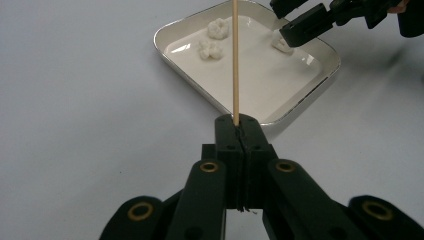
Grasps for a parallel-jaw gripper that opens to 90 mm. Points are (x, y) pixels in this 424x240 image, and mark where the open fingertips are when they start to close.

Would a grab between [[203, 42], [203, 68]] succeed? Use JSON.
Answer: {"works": true}

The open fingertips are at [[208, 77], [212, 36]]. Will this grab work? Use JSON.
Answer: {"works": false, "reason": "blocked"}

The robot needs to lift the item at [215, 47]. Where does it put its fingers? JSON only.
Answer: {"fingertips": [[188, 52], [231, 57]]}

